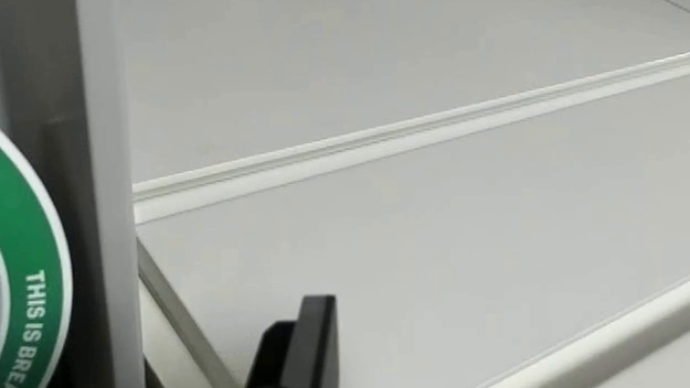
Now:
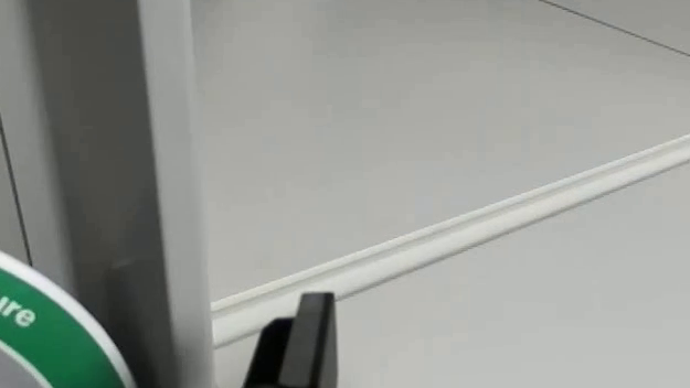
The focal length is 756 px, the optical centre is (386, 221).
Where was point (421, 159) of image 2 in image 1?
[372, 67]
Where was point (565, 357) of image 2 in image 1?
[483, 254]
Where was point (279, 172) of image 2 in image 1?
[232, 68]
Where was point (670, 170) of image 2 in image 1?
[612, 97]
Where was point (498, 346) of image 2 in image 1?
[421, 240]
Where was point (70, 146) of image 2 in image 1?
out of view
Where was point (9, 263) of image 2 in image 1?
out of view
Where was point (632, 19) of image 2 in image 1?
out of view
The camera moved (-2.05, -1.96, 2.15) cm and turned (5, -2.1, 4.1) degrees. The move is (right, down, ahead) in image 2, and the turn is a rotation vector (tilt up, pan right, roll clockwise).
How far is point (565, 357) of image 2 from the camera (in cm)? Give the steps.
Match in image 1: (483, 254)
Lens distortion: small
Corrected for the turn = (483, 254) rotated by (-5, 2.1, -4.1) degrees = (517, 313)
Disparity in x = 517 - 565 = -48 px
Pixels from centre = 517 - 386 = 131 px
Depth = (focal length · move right - pixels from centre · move ahead) / disparity = (756 · (-2.05) - 131 · 2.15) / (-48) = (-1549.8 - 281.65) / (-48) = -1831.45 / (-48) = 38.2 cm
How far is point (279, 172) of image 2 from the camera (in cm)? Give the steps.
Match in image 1: (232, 68)
Lens distortion: small
Corrected for the turn = (232, 68) rotated by (-5, 2.1, -4.1) degrees = (254, 147)
Disparity in x = 254 - 279 = -25 px
Pixels from centre = 254 - 386 = -132 px
Depth = (focal length · move right - pixels from centre · move ahead) / disparity = (756 · (-2.05) - (-132) · 2.15) / (-25) = (-1549.8 - (-283.8)) / (-25) = -1266 / (-25) = 50.6 cm
